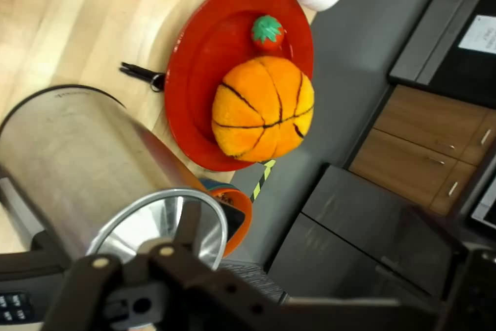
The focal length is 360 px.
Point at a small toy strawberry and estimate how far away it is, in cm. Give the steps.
Position in the image: (267, 36)
Opposite edges: (254, 20), (279, 45)
Apparent span = √((279 − 254)² + (45 − 20)²) = 35 px
Actual span ≈ 4.5 cm
Depth = focal length × actual span / apparent span = 360 × 4.5 / 35 = 46.3 cm
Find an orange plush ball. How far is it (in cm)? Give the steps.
Position in the image: (263, 106)
Opposite edges: (261, 161), (265, 56)
Apparent span = √((265 − 261)² + (161 − 56)²) = 105 px
Actual span ≈ 13.6 cm
Depth = focal length × actual span / apparent span = 360 × 13.6 / 105 = 46.6 cm
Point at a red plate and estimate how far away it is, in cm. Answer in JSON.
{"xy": [194, 63], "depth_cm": 45.3}
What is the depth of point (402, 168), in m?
2.73
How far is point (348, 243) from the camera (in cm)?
239.1
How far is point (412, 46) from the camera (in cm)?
292.0
